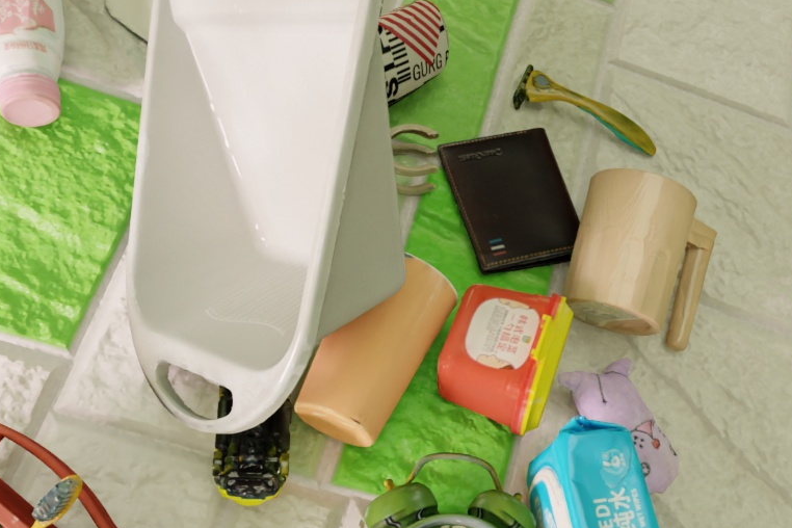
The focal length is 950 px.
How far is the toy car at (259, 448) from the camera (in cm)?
63.2
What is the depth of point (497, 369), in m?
0.64
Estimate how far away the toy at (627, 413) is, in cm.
69.9
